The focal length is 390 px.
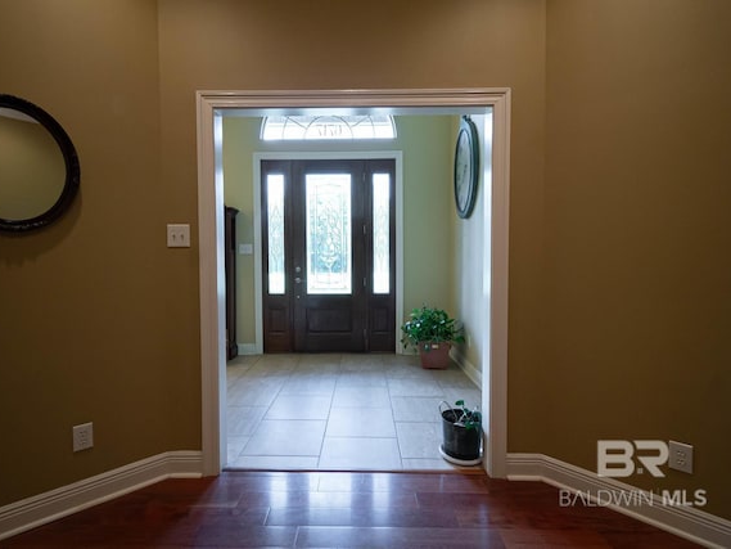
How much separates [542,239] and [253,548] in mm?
1908

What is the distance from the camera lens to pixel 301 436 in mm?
2511

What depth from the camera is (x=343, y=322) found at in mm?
4844

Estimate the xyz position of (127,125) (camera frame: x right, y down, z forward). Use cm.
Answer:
(-116, -73, 186)

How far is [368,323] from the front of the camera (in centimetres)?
484

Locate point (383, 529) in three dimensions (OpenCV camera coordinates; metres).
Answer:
(0.07, 1.09, 1.67)

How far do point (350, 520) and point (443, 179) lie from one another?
3.92m

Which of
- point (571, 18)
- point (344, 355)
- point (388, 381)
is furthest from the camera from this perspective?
point (344, 355)

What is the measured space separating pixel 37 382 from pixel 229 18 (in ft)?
6.38

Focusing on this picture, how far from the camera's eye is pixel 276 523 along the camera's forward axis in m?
1.69

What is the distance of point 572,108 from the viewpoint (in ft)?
6.21

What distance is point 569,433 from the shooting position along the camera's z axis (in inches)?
77.4

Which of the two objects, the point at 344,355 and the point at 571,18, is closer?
the point at 571,18

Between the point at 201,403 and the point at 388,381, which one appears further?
the point at 388,381

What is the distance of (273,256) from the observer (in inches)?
189

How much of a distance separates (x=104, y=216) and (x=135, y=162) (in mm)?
307

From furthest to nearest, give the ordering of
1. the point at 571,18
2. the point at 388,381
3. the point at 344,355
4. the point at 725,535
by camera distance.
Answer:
the point at 344,355 > the point at 388,381 > the point at 571,18 > the point at 725,535

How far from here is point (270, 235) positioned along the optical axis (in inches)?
188

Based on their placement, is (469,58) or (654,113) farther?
(469,58)

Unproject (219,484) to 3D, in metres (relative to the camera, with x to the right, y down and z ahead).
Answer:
(-0.76, 1.08, 1.97)

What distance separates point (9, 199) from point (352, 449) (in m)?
2.09

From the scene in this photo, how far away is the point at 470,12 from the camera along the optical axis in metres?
1.98

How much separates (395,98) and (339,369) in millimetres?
2888
